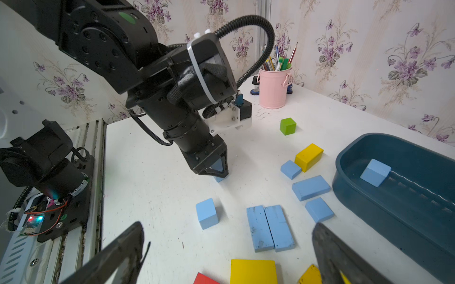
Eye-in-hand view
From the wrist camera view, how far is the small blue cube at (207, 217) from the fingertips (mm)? 177
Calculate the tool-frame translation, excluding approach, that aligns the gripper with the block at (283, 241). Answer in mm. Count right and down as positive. [79, 142]
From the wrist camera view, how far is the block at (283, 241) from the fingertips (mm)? 185
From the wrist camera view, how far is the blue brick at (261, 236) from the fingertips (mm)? 179
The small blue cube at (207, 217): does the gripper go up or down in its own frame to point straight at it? down
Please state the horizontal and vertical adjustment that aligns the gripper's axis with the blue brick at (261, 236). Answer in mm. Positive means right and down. [48, 143]
